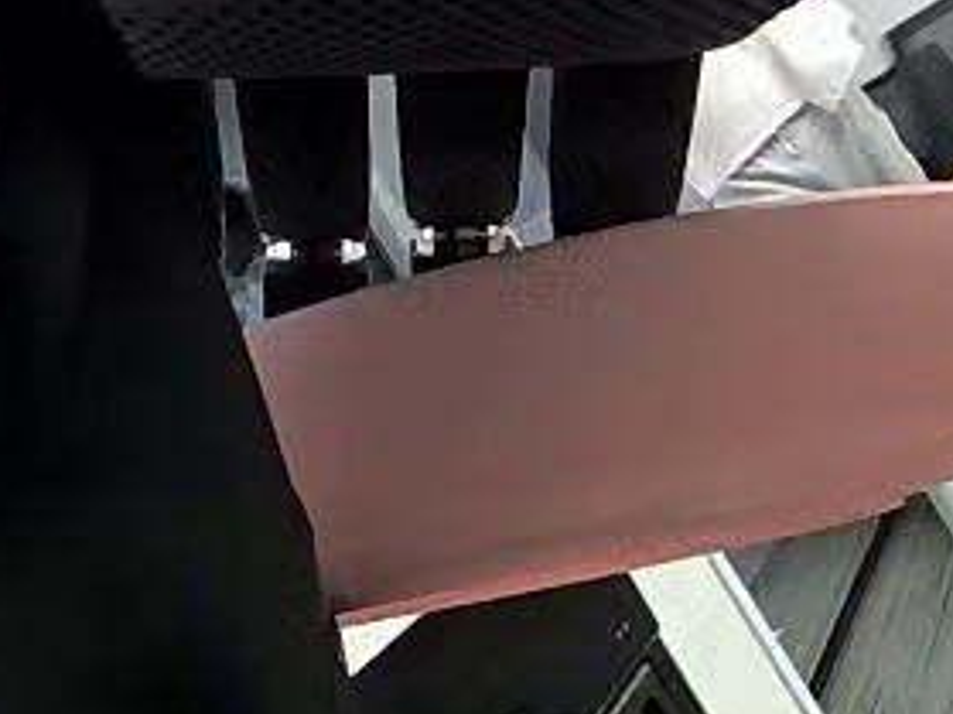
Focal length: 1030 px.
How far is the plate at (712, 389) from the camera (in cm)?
9.6
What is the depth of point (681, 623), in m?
0.598
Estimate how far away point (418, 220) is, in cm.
14.7
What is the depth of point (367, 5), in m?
0.071
